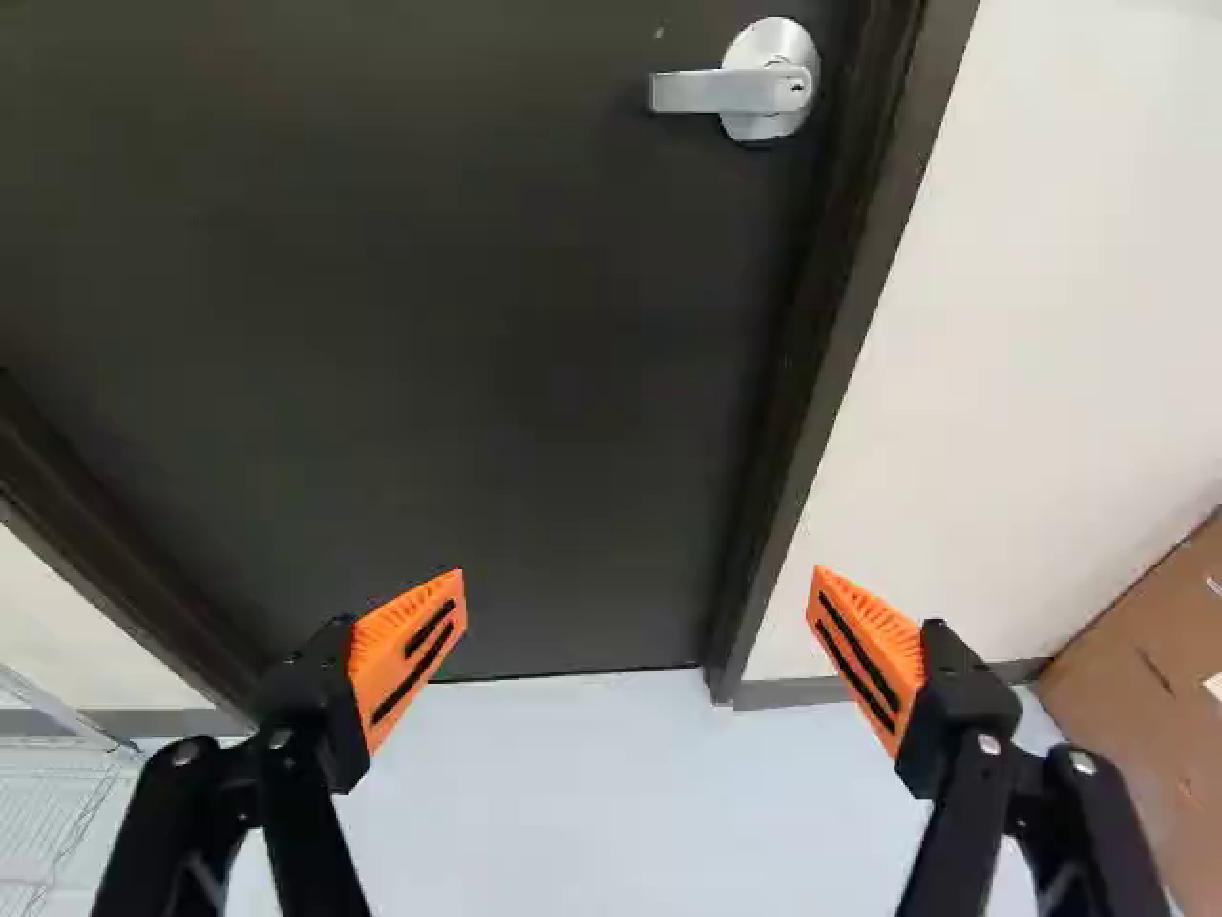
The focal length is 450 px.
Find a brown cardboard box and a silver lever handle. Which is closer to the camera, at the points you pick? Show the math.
Brown cardboard box: at (1127, 696), depth ≈ 76.1 cm
Silver lever handle: at (783, 86), depth ≈ 32.9 cm
Depths: 32.9 < 76.1
Answer: silver lever handle
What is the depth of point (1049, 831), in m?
0.099
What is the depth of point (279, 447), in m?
0.608
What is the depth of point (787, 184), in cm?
43.2
